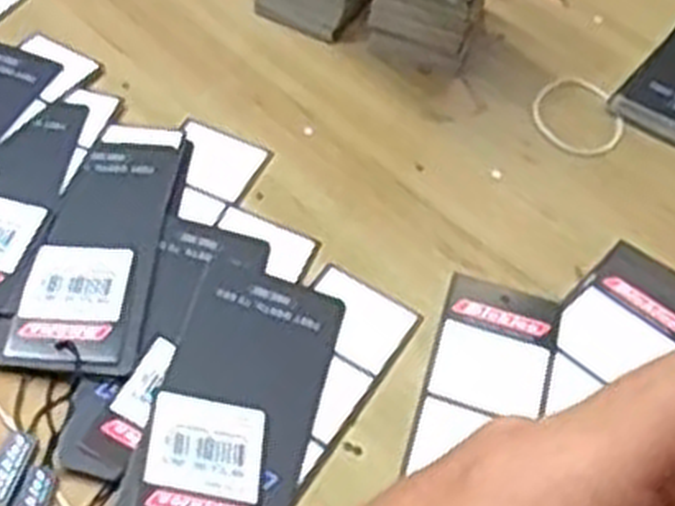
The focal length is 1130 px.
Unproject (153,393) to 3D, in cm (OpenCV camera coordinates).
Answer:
(-5.8, 4.5, 35.4)

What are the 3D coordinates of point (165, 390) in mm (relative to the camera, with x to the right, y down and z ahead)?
(-55, 44, 356)

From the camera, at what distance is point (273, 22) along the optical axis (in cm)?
49.5

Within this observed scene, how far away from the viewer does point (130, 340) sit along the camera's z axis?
0.363 m

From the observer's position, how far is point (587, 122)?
48.2 cm

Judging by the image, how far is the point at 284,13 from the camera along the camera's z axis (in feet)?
1.592

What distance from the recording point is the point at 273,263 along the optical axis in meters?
0.404

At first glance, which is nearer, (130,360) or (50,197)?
(130,360)

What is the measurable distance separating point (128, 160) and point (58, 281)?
0.065 meters

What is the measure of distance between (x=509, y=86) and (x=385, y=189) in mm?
84

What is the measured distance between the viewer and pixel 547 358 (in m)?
0.395

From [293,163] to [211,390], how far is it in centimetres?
11.4

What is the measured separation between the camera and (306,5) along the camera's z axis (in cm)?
48.0

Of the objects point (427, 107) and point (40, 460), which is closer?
point (40, 460)

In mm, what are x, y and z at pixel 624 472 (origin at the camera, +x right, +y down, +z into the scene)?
(38, 30, 167)

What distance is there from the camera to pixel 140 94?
0.453m

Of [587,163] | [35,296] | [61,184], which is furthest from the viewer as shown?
[587,163]

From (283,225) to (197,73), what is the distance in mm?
89

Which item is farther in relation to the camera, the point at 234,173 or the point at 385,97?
the point at 385,97

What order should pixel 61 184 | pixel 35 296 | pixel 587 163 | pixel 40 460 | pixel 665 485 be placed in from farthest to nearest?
pixel 587 163 > pixel 61 184 > pixel 35 296 > pixel 40 460 > pixel 665 485

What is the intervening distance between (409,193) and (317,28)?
90mm

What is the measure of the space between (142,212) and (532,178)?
153 mm

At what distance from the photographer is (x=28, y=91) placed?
438mm
